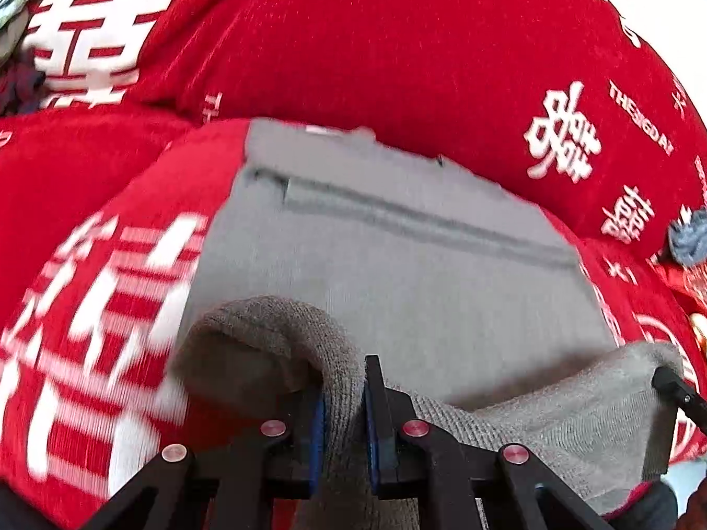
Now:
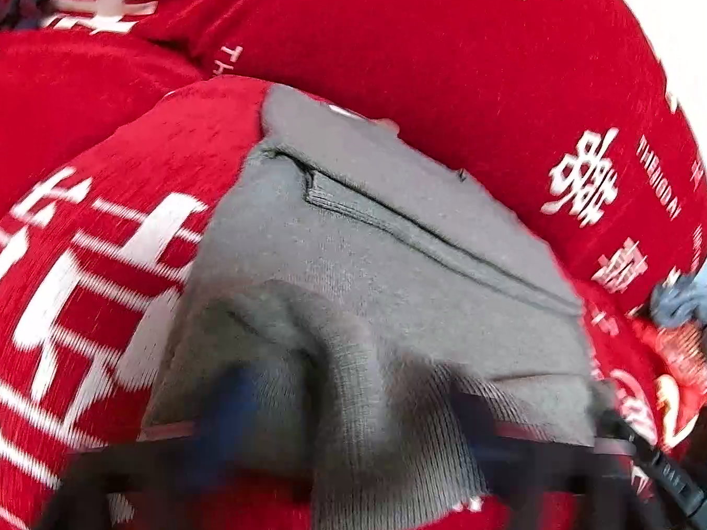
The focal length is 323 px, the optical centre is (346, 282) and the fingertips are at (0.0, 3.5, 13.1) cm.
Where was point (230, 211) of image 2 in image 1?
[223, 220]
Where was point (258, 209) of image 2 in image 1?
[245, 216]
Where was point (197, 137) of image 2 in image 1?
[195, 174]
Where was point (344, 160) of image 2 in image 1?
[315, 168]
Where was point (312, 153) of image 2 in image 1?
[285, 167]
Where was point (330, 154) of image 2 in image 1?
[301, 165]
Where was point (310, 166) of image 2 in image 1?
[284, 177]
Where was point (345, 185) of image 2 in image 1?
[315, 186]
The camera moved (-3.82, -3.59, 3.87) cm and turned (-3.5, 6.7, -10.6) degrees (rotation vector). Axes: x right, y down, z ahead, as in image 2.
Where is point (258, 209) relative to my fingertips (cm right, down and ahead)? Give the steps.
Match in image 1: (245, 216)
Lens distortion: small
With the camera's turn undone = (245, 216) rotated by (3.5, -6.7, 10.6) degrees = (217, 170)
Shift in x = 217 - 258 = -41 px
Pixels from centre = 217 - 346 = -129 px
Depth = (focal length * move right - pixels from centre * move ahead) / shift = (323 * (-3.82) - (-129) * 3.87) / (-41) = (-1233.86 - (-499.23)) / (-41) = -734.63 / (-41) = 17.9 cm
Right of the camera ~ -5.0 cm
Down from the camera ~ -4.2 cm
From the fingertips = (right, down, depth) - fingertips = (-5.0, -4.2, 17.9) - (0.0, 3.5, 13.1) = (-5.0, -7.7, 4.8) cm
Between the fingers? no
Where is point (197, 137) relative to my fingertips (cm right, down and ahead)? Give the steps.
Match in image 1: (195, 174)
Lens distortion: too large to triangulate
Depth by eye ~ 21.1 cm
Right of the camera ~ -11.4 cm
Down from the camera ~ -11.1 cm
From the fingertips = (right, down, depth) - fingertips = (-11.4, -11.1, 21.1) - (0.0, 3.5, 13.1) = (-11.4, -14.6, 8.0) cm
Between the fingers? no
